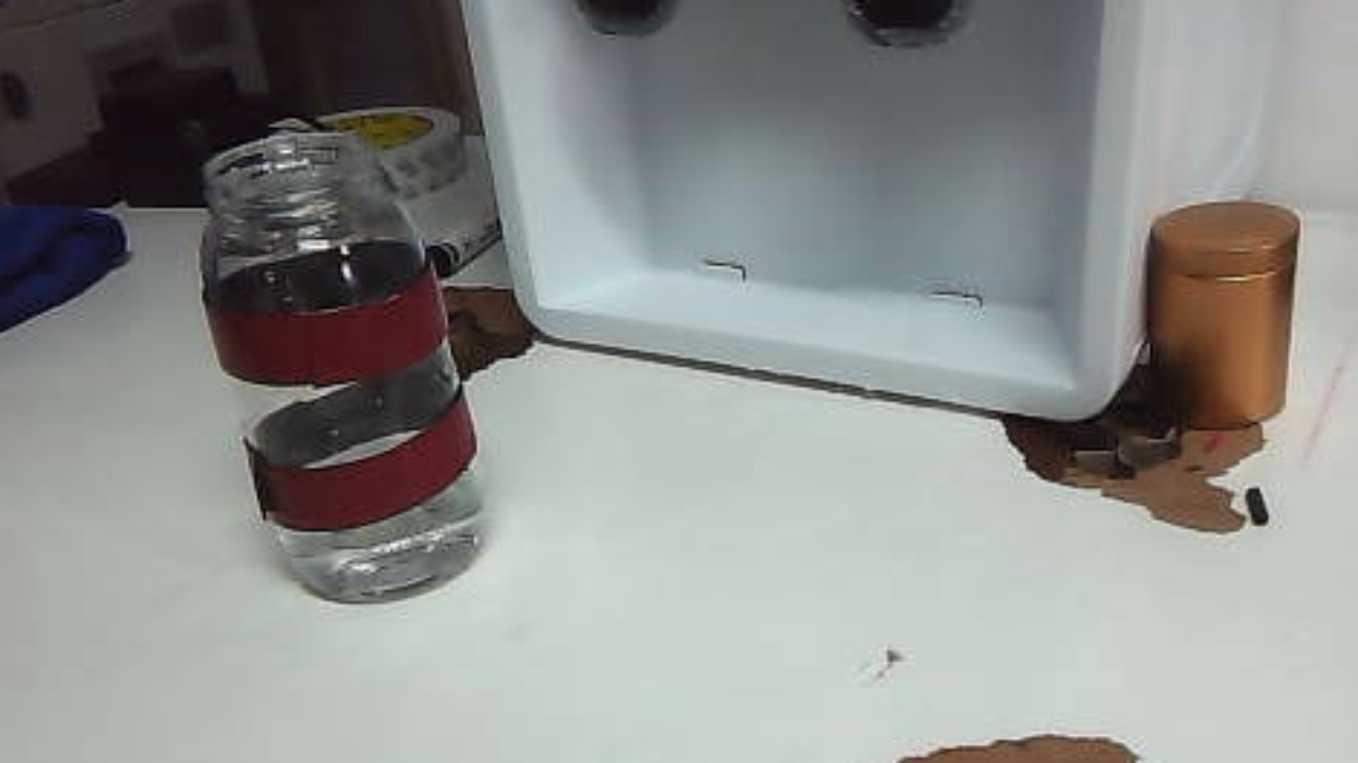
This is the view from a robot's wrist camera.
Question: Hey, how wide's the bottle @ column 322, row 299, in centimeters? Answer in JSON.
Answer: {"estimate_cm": 5.7}

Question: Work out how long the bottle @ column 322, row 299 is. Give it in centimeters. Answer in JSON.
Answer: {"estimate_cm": 13.5}

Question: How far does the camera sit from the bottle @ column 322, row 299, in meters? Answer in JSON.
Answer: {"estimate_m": 0.349}

